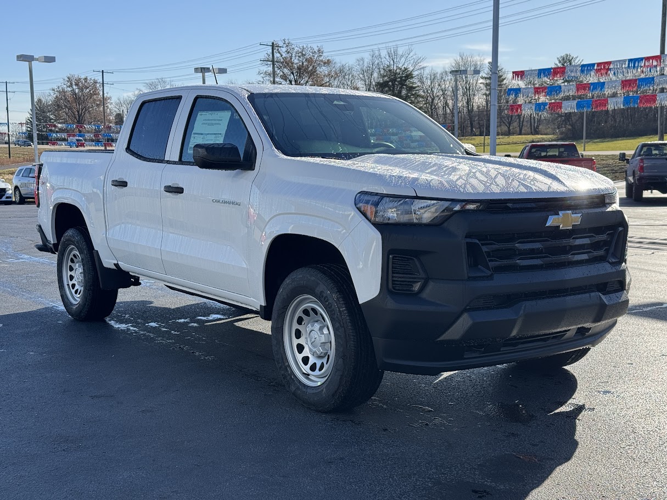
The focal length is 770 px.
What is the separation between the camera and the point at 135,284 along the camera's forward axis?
23.2 ft

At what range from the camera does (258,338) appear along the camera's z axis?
6.54 metres

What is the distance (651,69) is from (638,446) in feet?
132

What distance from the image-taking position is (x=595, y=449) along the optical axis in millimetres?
3986

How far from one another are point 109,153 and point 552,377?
13.6 ft

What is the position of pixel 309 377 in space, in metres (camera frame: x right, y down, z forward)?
(-0.15, 0.78, 4.69)

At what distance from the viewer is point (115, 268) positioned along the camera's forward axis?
680 centimetres

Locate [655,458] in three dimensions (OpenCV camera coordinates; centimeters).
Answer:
(162, 105, 386)

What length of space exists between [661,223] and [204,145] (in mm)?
13196

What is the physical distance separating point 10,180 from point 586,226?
154 feet

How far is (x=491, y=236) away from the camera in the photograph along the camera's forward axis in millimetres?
4008

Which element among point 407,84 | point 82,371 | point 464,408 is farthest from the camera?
point 407,84

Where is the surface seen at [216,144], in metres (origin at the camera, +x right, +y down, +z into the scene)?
(-0.76, -0.69, 5.02)

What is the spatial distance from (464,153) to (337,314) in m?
2.13

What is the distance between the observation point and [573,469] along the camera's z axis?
3736mm

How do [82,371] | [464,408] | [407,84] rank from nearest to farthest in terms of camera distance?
[464,408]
[82,371]
[407,84]

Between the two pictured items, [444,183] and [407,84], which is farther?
[407,84]

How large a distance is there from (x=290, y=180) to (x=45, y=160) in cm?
396

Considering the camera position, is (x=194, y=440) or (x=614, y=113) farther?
(x=614, y=113)

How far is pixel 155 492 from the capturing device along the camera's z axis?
3512mm

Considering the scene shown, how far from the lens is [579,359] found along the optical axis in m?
5.38

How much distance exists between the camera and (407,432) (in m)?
4.27

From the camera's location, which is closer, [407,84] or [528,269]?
[528,269]
